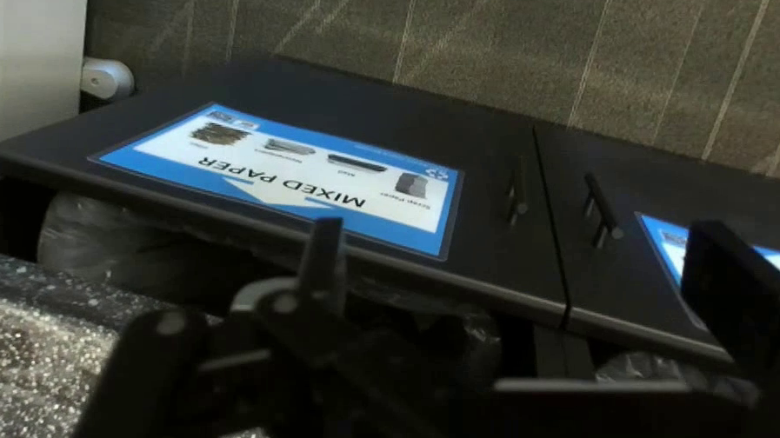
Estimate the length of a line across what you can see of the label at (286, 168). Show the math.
Physical size ~ 27.6 cm
Endpoints: (156, 132), (450, 214)
Size in pixels = sqrt((450 - 156)**2 + (214 - 132)**2) = 305 px
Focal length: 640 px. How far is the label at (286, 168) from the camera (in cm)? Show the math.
Depth = focal length * physical size / size in pixels = 640 * 27.6 / 305 = 57.9 cm
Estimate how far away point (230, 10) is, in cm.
112.6
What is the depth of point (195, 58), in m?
1.16
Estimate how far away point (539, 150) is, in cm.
85.4
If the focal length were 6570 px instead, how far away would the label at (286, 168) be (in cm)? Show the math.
Depth = focal length * physical size / size in pixels = 6570 * 27.6 / 305 = 594.5 cm
